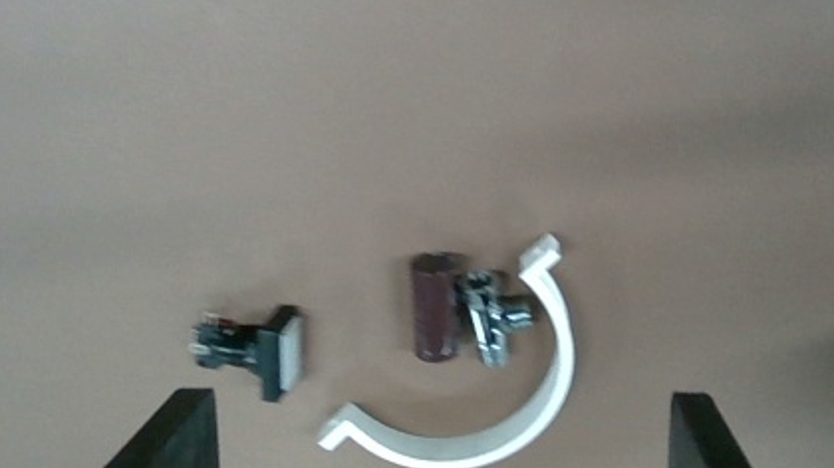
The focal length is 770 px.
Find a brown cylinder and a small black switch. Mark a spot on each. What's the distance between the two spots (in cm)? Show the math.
Brown cylinder: pixel (431, 308), depth: about 45.6 cm
Small black switch: pixel (257, 350), depth: about 46.1 cm
Offset in the image plane: about 10.9 cm
Depth offset = 46.1 - 45.6 = 0.5 cm
Straight-line distance = sqrt(offset in the image plane^2 + depth offset^2) = sqrt(10.9^2 + 0.5^2) = 10.9 cm
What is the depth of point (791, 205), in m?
0.473
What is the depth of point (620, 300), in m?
0.487
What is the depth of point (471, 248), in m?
0.475
